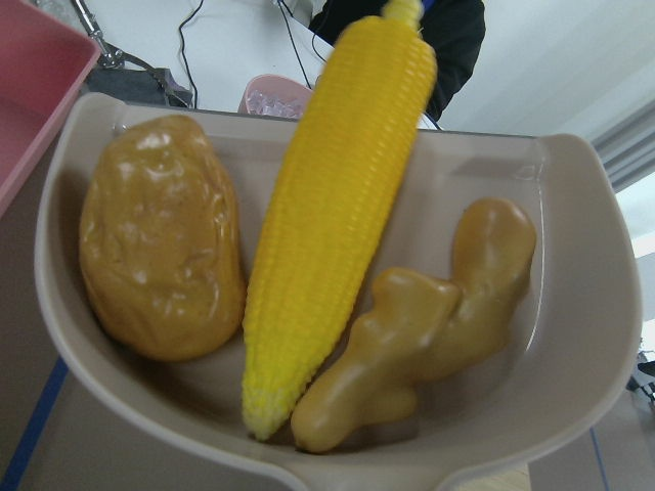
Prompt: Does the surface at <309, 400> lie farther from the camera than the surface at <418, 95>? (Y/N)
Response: N

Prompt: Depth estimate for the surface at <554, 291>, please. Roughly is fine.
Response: about 9 inches

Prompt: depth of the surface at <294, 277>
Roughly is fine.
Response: about 7 inches

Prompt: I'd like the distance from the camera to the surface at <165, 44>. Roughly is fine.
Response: about 31 inches

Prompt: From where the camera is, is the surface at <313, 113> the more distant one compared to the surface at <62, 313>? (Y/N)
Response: Y

